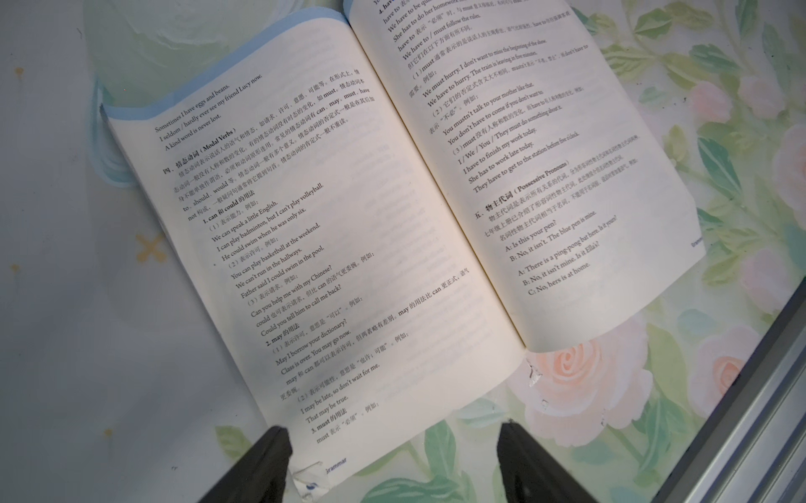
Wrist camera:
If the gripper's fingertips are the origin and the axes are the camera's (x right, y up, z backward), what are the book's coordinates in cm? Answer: [1.5, 9.5, -10.0]
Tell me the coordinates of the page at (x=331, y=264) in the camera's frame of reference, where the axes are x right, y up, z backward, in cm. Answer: [-4.3, -0.1, -19.0]
